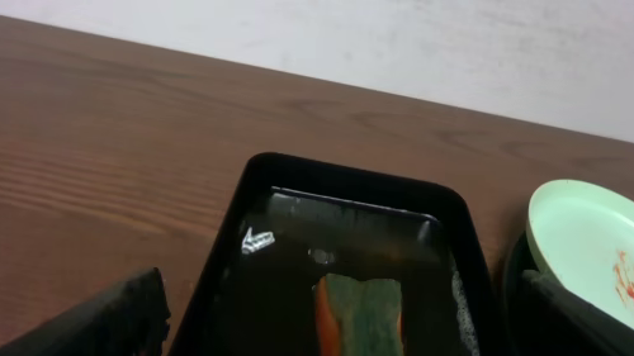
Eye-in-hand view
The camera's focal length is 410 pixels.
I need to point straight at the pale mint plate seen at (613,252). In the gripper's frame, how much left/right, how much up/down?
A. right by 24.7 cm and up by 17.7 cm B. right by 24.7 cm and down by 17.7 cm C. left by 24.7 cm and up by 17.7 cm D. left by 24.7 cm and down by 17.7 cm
B. right by 24.7 cm and down by 17.7 cm
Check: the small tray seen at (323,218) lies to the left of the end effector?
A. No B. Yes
B. Yes
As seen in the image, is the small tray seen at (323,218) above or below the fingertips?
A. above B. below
A. above
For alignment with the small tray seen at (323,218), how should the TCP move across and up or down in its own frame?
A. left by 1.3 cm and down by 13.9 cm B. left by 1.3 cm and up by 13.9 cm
A. left by 1.3 cm and down by 13.9 cm
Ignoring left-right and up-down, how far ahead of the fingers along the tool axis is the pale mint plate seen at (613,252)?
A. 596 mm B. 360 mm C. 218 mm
C. 218 mm
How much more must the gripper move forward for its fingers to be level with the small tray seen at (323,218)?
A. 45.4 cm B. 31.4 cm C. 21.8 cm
C. 21.8 cm
